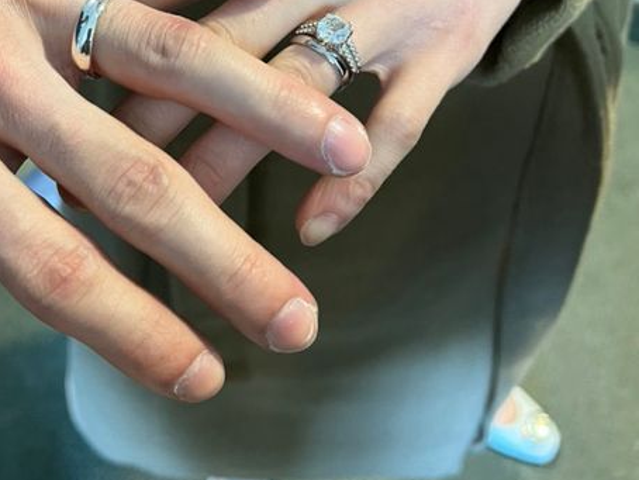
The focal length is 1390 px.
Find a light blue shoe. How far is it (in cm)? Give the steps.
Pixel: (525, 432)
Endpoints: (510, 393), (549, 462)
Size in the image = sqrt((549 - 510)^2 + (462 - 393)^2) = 79 px
Actual size: about 7.5 cm
Distance from the camera = focal length * actual size / size in the image = 1390 * 7.5 / 79 = 132.0 cm
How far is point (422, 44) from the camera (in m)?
0.68
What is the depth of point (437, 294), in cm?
91.1
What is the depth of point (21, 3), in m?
0.66
